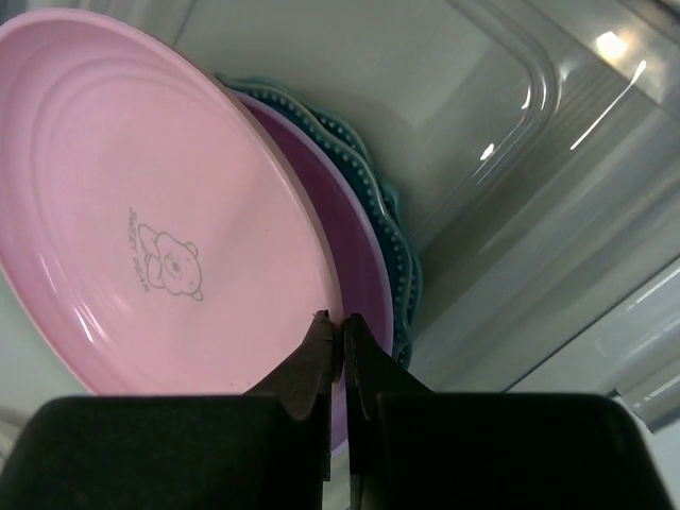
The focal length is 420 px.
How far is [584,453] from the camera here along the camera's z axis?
3.1 cm

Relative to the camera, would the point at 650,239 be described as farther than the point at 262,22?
No

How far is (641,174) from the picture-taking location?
0.17 metres

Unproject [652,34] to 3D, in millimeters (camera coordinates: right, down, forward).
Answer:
(115, -85, 156)

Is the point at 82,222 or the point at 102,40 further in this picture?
the point at 82,222

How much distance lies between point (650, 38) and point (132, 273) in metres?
0.24

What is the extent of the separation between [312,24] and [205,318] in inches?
5.84

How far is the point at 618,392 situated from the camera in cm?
19.1

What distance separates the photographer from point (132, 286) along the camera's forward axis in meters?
0.20

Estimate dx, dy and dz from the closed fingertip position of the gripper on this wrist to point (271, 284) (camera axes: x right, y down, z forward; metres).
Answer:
(-0.027, -0.012, 0.016)

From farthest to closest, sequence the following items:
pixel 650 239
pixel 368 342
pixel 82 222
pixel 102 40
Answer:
pixel 82 222 → pixel 650 239 → pixel 102 40 → pixel 368 342

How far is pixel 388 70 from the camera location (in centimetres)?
19.3

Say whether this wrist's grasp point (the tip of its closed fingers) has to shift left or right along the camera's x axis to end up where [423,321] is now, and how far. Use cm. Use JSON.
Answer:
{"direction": "right", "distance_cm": 4.2}

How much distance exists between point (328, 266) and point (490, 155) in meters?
0.10

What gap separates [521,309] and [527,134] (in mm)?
80

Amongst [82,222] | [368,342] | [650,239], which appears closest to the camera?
[368,342]

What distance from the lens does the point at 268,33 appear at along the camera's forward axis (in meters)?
0.21

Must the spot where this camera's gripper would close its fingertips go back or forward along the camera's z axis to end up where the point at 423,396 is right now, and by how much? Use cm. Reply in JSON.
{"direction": "back", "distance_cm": 11.5}

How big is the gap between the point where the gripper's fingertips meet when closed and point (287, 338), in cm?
3.1

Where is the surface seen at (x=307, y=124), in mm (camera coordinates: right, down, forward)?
(-17, -59, 181)

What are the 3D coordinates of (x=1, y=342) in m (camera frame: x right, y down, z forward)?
(-0.307, 0.073, 0.367)

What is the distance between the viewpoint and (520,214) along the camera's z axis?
0.19m

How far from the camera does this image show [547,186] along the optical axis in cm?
18.1

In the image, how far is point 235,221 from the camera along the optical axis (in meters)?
0.16

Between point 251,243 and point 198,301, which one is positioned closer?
point 251,243

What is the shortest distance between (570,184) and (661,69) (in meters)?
0.05

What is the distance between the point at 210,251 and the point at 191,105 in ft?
0.19
